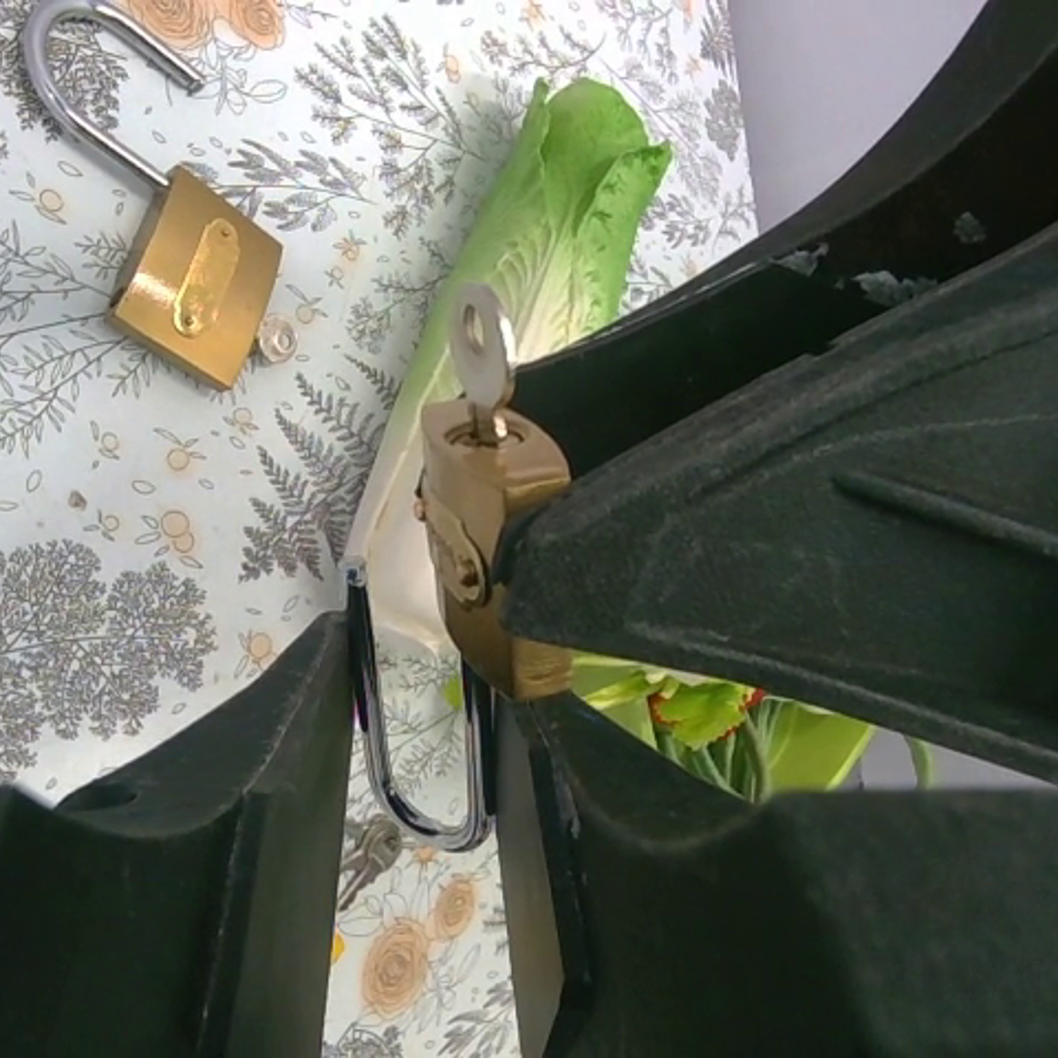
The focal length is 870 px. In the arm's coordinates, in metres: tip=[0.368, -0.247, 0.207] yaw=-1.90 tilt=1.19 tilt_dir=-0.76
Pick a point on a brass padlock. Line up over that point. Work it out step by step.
Brass padlock: pixel (197, 274)
Spot straight below the gripper: (420, 641)
Offset right in the picture ≈ 0.047 m, after correcting for the viewing angle (in raw pixels, the point is left of the landing spot)
Offset up in the picture ≈ 0.131 m
Picture right, in the arm's axes = (cos(yaw), sin(yaw)) = (cos(-1.90), sin(-1.90)) = (-0.323, -0.946)
Picture up, in the arm's axes = (-sin(yaw), cos(yaw)) = (0.946, -0.323)
Move = offset right × picture right + offset up × picture up = 0.047 × (-0.323, -0.946) + 0.131 × (0.946, -0.323) = (0.109, -0.087) m
Goal = tip + move = (0.368, -0.247) + (0.109, -0.087) = (0.477, -0.334) m
Length of the move = √(0.109² + (-0.087)²) = 0.139 m
Lined up already (within 0.02 m)? 0.139 ≥ 0.02, so no
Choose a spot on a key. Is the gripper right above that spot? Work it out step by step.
Key: pixel (373, 854)
Spot straight below the gripper: (420, 641)
Offset right in the picture ≈ 0.157 m, after correcting for the viewing angle (in raw pixels, the point is left of the landing spot)
Offset up in the picture ≈ -0.089 m
Picture right, in the arm's axes = (cos(yaw), sin(yaw)) = (cos(-1.90), sin(-1.90)) = (-0.323, -0.946)
Picture up, in the arm's axes = (-sin(yaw), cos(yaw)) = (0.946, -0.323)
Move = offset right × picture right + offset up × picture up = 0.157 × (-0.323, -0.946) + (-0.089) × (0.946, -0.323) = (-0.135, -0.120) m
Goal = tip + move = (0.368, -0.247) + (-0.135, -0.120) = (0.233, -0.367) m
Length of the move = √((-0.135)² + (-0.120)²) = 0.181 m
Lined up (within 0.02 m)? 0.181 ≥ 0.02, so no
